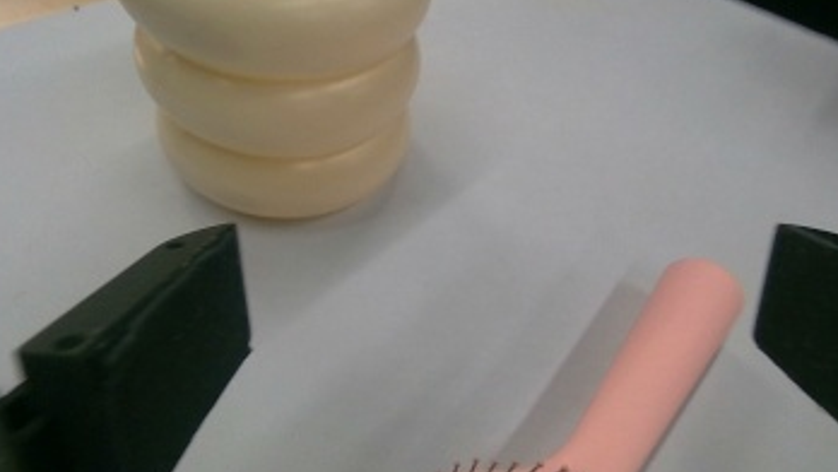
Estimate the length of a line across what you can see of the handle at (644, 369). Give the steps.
Physical size ≈ 2.6 cm
Opposite edges: (619, 354), (686, 396)
Size in pixels = sqrt((686 - 619)^2 + (396 - 354)^2) = 79 px
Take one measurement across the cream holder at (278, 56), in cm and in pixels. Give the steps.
Physical size ≈ 9.4 cm
Opposite edges: (143, 81), (415, 81)
Size in pixels = 415 - 143 = 272 px
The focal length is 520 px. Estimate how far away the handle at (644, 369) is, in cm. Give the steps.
Distance from the camera = focal length * physical size / size in pixels = 520 * 2.6 / 79 = 17.1 cm
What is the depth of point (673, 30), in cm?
38.3
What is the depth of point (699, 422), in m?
0.188
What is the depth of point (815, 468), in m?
0.184
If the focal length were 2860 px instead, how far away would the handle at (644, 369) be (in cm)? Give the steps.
Distance from the camera = focal length * physical size / size in pixels = 2860 * 2.6 / 79 = 94.1 cm
